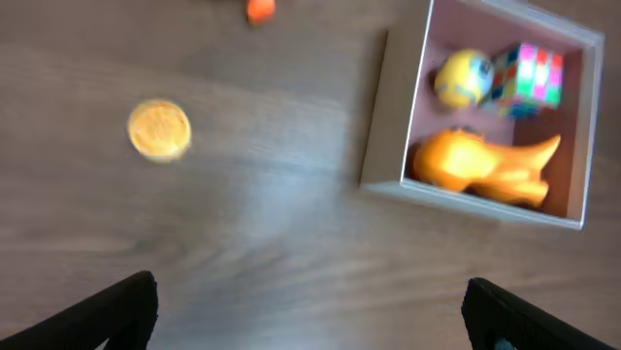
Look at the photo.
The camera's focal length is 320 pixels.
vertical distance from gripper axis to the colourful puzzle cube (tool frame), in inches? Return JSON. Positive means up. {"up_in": 0.2}
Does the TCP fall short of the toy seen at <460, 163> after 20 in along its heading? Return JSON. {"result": false}
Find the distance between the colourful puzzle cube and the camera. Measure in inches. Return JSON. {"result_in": 13.0}
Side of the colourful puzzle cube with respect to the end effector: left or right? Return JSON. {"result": "right"}
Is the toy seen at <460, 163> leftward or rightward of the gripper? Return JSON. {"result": "right"}
